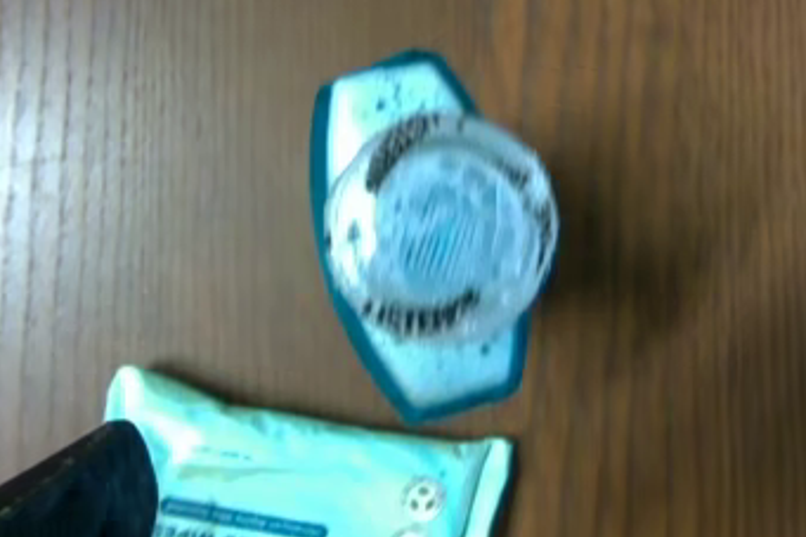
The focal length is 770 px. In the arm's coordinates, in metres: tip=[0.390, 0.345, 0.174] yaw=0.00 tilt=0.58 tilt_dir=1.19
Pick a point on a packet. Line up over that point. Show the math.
Packet: at (325, 519)
Spot straight below the gripper: (399, 337)
Gap right in the image ≈ -0.024 m
Gap up in the image ≈ -0.053 m
Image right, in the arm's axes = (cos(yaw), sin(yaw)) = (cos(0.00), sin(0.00)) = (1.000, 0.000)
Image up, in the arm's axes = (-sin(yaw), cos(yaw)) = (0.000, 1.000)
Move = gap right * image right + gap up * image up = -0.024 * (1.000, 0.000) + (-0.053) * (0.000, 1.000) = (-0.024, -0.053) m
New position = tip + move = (0.390, 0.345) + (-0.024, -0.053) = (0.366, 0.292) m
Distance to move = sqrt((-0.024)^2 + (-0.053)^2) = 0.058 m
Lined up before moving (within 0.02 m)? 0.058 >= 0.02, so no
